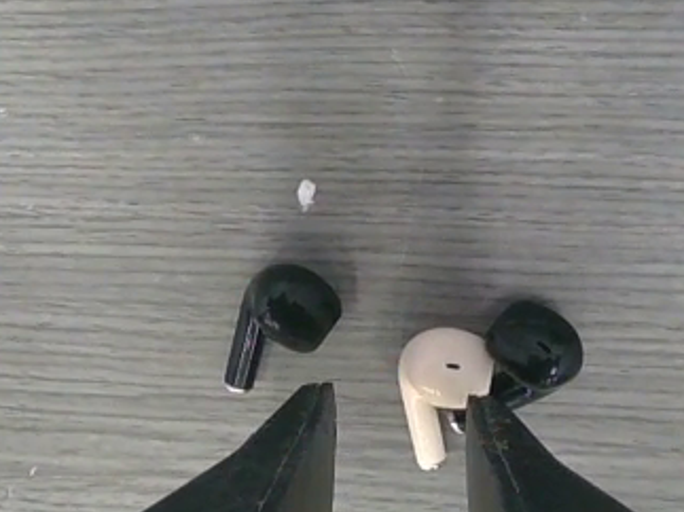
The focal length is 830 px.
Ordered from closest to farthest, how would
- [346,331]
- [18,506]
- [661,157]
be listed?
[661,157]
[346,331]
[18,506]

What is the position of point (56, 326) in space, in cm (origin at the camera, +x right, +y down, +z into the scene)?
(-5.9, 1.5, 17.7)

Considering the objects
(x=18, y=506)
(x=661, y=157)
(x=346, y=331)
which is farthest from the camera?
(x=18, y=506)

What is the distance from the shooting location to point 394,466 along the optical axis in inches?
6.70

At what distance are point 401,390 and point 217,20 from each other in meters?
0.077

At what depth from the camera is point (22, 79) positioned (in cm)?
16.5

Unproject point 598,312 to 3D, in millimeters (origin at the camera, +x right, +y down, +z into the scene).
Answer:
(49, 11, 153)

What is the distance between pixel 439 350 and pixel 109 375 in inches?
2.83

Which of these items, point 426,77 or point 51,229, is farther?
point 51,229

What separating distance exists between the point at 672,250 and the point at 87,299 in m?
0.116

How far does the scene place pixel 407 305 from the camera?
0.161 metres

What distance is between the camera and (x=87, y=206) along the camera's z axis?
0.169 meters

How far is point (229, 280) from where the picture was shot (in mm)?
167

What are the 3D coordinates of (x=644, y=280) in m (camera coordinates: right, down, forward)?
(0.056, 0.005, 0.150)

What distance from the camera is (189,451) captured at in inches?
7.04

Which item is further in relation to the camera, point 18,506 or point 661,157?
point 18,506

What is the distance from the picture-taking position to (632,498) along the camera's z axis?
162 millimetres

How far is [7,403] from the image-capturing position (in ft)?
0.605

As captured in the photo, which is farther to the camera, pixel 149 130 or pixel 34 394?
pixel 34 394

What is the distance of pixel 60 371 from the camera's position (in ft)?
0.590

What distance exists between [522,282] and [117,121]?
0.082 m

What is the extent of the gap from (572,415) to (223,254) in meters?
0.076

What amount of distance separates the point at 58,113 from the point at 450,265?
0.263ft
